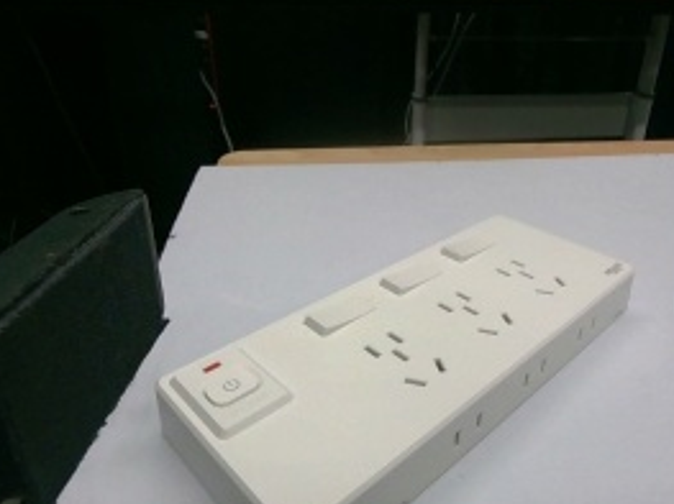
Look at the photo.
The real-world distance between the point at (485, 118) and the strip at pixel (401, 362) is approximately 1.81 meters.
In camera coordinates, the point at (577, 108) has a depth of 1.87 meters.
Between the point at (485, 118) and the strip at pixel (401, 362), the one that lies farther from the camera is the point at (485, 118).
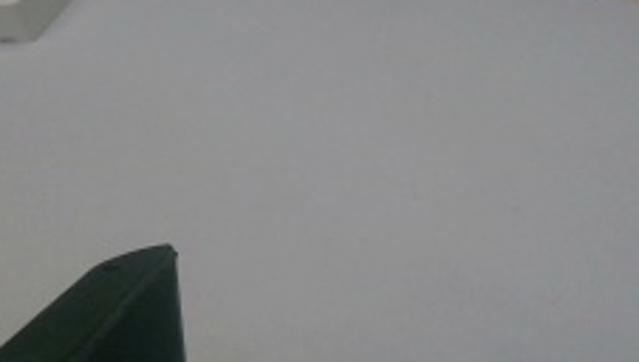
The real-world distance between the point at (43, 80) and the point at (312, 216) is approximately 0.20 meters.
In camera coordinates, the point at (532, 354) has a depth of 0.18 meters.
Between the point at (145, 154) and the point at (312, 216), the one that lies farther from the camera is the point at (145, 154).
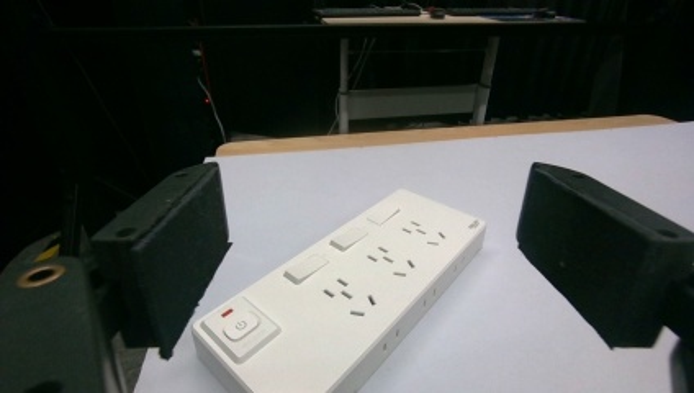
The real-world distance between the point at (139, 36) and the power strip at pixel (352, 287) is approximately 1.11 meters.
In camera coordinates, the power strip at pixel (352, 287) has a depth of 0.23 meters.
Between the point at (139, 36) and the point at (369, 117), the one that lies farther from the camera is the point at (369, 117).
